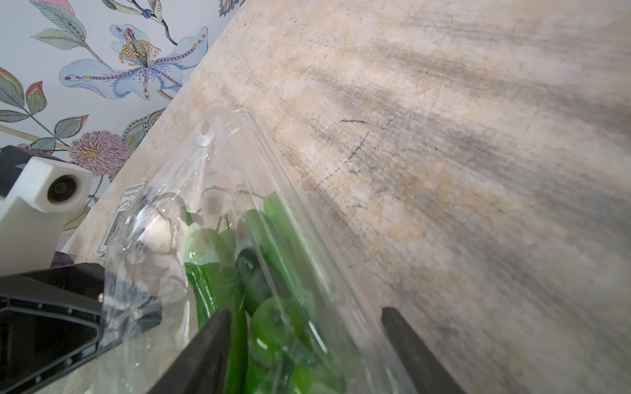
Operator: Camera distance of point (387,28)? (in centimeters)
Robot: Looking through the camera, point (387,28) is about 20.0 centimeters away.
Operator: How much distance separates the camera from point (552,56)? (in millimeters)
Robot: From where the picture was taken, point (552,56) is about 129 millimeters away.
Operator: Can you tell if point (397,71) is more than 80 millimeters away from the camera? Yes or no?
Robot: yes
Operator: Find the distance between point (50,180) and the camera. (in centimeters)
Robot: Measured from the camera, point (50,180) is 15.7 centimeters away.
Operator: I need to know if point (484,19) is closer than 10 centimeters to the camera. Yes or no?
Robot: no
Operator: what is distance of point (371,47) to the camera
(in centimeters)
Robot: Seen from the camera, point (371,47) lies at a depth of 20.3 centimeters.
